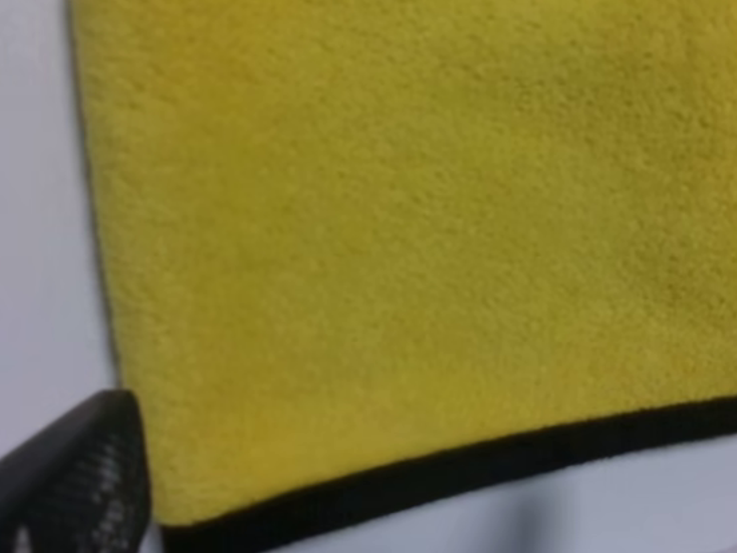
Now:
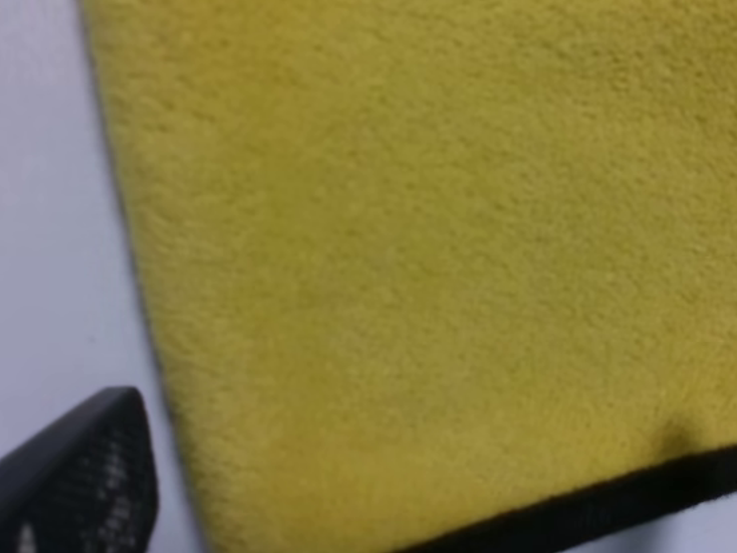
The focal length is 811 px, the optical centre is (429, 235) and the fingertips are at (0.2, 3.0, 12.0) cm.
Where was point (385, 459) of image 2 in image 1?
[302, 407]
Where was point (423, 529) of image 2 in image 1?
[330, 469]
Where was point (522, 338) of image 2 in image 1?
[428, 314]
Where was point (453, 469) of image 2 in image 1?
[360, 420]
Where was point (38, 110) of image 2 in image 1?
[24, 92]
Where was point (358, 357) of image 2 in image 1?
[285, 317]
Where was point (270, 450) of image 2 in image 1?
[203, 390]
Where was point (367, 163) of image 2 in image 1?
[306, 152]
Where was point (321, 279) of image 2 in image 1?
[258, 247]
